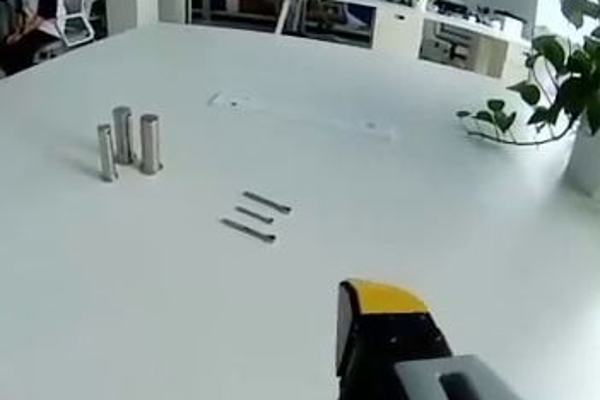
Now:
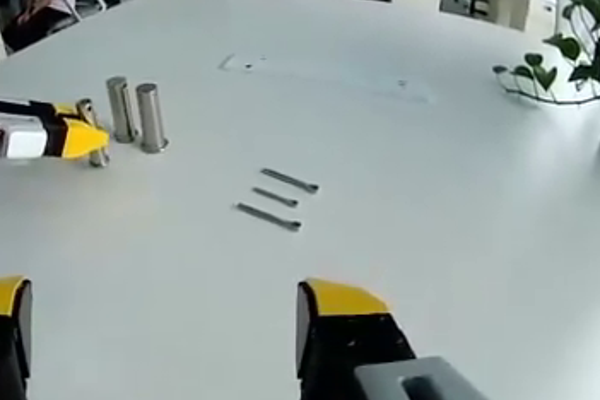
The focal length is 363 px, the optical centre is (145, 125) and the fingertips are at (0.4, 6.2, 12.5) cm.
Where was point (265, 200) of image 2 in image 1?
[245, 216]
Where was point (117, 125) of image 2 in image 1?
[119, 148]
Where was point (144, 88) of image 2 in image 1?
[147, 118]
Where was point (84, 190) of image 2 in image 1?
[91, 202]
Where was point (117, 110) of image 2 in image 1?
[120, 135]
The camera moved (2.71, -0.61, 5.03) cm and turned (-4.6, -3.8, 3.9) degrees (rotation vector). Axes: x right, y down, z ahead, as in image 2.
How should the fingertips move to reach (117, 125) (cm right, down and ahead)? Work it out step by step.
In image 1: (119, 148)
Lens distortion: small
With the camera's turn undone = (119, 148) rotated by (4.6, 3.8, -3.9) degrees = (144, 120)
Parallax in x = 144 - 117 = 27 px
Pixels from centre = 144 - 145 = -1 px
Depth = (focal length × move right - pixels from centre × move ahead) / parallax = (363 × 2.71 - (-1) × 5.03) / 27 = (983.73 - (-5.03)) / 27 = 988.76 / 27 = 36.6 cm
Right of the camera = (x - centre x) × depth / focal length = (117 - 145) × 36.6 / 363 = -2.8 cm
Down from the camera = (y - centre y) × depth / focal length = (125 - 125) × 36.6 / 363 = 0.0 cm
From the fingertips = (right, down, depth) - fingertips = (-2.8, 0.0, 36.6) - (0.4, 6.2, 12.5) = (-3.2, -6.2, 24.1) cm
Between the fingers? no
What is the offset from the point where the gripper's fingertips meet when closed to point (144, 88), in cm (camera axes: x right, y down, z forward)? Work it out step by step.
In image 1: (147, 118)
Lens distortion: small
With the camera's turn undone = (147, 118) rotated by (4.6, 3.8, -3.9) degrees = (170, 88)
Parallax in x = 170 - 144 = 26 px
Pixels from centre = 170 - 145 = 25 px
Depth = (focal length × move right - pixels from centre × move ahead) / parallax = (363 × 2.71 - 25 × 5.03) / 26 = (983.73 - 125.75) / 26 = 857.98 / 26 = 33.0 cm
Right of the camera = (x - centre x) × depth / focal length = (144 - 145) × 33.0 / 363 = -0.1 cm
Down from the camera = (y - centre y) × depth / focal length = (88 - 125) × 33.0 / 363 = -3.4 cm
From the fingertips = (right, down, depth) - fingertips = (-0.1, -3.4, 33.0) - (0.4, 6.2, 12.5) = (-0.5, -9.6, 20.5) cm
Between the fingers? no
